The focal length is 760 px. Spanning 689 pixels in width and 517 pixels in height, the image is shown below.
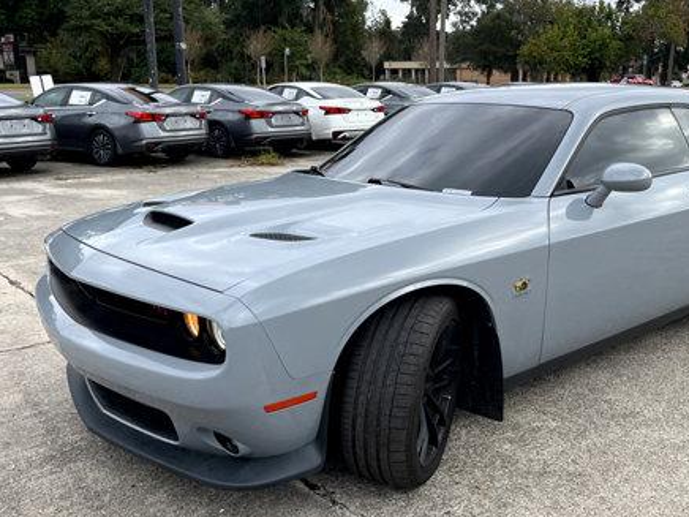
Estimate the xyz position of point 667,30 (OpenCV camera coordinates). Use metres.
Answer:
(23.35, -16.46, 53.15)

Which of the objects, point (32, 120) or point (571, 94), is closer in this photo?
point (571, 94)

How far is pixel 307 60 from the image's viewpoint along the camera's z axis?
5583 cm

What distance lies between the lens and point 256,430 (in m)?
2.40

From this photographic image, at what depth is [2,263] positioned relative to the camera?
640cm

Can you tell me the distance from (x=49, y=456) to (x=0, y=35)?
58652mm

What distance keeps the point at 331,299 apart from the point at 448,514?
887 millimetres

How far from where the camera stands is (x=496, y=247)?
285 cm

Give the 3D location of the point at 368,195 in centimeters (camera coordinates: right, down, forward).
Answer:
(11, -27, 327)

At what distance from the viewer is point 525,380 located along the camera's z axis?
10.2 feet

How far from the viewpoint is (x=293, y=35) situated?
55.9 metres

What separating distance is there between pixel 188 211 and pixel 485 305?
127cm

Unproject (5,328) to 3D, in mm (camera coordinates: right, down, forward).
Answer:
(-2052, 422, 4792)

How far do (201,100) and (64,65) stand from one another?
40.8 metres

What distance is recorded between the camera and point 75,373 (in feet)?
10.4

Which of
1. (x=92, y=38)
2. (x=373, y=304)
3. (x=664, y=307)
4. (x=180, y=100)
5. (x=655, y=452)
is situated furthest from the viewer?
(x=92, y=38)

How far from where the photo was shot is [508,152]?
3.37 m

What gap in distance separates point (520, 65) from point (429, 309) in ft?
209

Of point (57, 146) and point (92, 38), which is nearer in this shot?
point (57, 146)

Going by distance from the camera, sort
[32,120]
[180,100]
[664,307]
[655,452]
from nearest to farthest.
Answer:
[655,452] → [664,307] → [32,120] → [180,100]

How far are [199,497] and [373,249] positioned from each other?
1.12 meters

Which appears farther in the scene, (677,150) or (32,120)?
(32,120)

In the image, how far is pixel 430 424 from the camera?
9.13ft
